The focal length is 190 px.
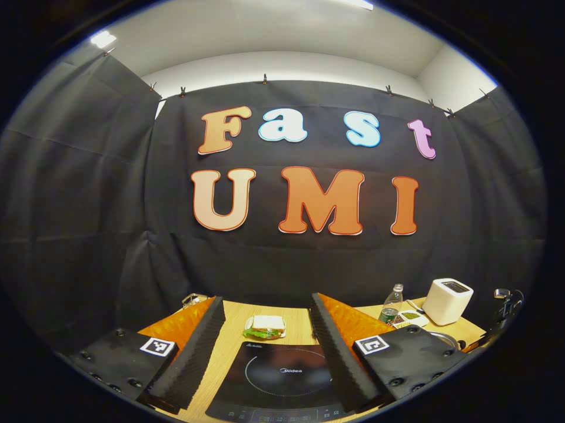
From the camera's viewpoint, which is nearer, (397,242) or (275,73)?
(397,242)

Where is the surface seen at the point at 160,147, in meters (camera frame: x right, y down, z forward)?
(-0.662, -0.412, 0.810)

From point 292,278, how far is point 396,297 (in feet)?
1.481

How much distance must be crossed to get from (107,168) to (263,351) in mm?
974

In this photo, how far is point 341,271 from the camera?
0.746 metres

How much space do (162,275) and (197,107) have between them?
3.624 ft

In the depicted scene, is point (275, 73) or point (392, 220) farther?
point (275, 73)

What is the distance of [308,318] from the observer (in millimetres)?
615

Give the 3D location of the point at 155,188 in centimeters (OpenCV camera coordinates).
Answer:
(-63.8, -13.8, 78.1)

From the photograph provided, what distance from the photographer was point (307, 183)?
30.05 inches

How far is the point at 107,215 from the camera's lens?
20.70 inches

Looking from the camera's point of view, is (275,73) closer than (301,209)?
No

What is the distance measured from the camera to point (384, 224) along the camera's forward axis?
2.410 ft

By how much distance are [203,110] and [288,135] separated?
0.558 metres

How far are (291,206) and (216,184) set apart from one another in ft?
1.154

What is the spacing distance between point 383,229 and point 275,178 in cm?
53.9

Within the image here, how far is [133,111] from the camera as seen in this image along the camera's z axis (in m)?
0.633

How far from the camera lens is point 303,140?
795mm

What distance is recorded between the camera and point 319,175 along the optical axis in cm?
76.6

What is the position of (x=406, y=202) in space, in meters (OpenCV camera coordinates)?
(0.575, -0.045, 0.723)

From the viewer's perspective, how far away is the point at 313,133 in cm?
79.8
